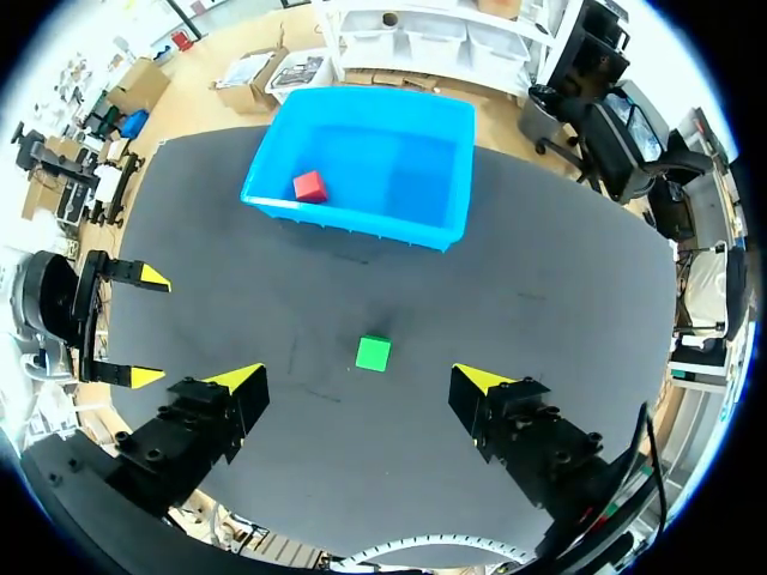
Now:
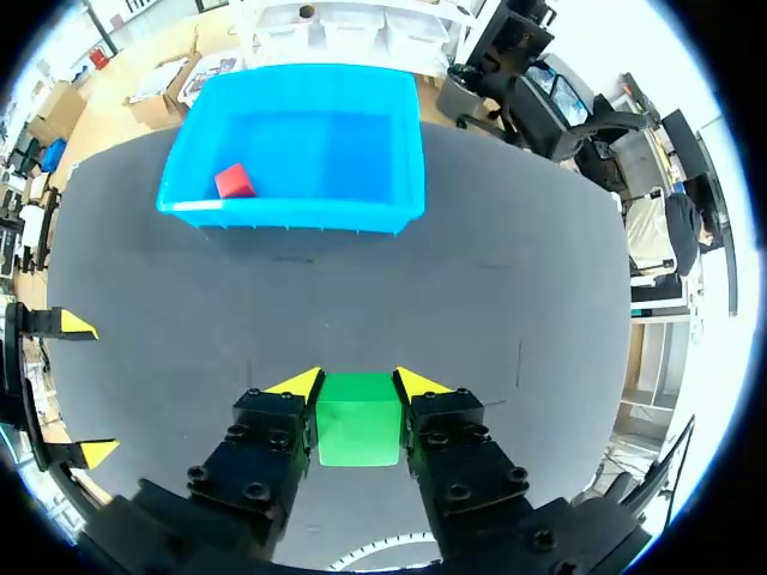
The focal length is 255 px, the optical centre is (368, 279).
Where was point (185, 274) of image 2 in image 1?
[257, 256]
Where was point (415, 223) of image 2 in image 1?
[459, 245]
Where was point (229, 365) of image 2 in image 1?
[279, 337]
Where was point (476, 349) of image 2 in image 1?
[497, 371]
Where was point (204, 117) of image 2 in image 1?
[288, 124]
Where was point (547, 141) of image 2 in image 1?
[619, 176]
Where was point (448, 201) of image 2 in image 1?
[498, 229]
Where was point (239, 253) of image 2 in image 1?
[307, 246]
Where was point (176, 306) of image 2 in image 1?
[245, 280]
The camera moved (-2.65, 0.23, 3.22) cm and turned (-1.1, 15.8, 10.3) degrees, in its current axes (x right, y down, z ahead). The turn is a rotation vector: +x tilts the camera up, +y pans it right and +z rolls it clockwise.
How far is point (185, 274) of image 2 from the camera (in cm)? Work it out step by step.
In image 1: (257, 256)
Lens distortion: too large to triangulate
Depth ≈ 21.2 cm
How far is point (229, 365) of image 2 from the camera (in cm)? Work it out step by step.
In image 1: (279, 337)
Lens distortion: too large to triangulate
Depth ≈ 21.0 cm
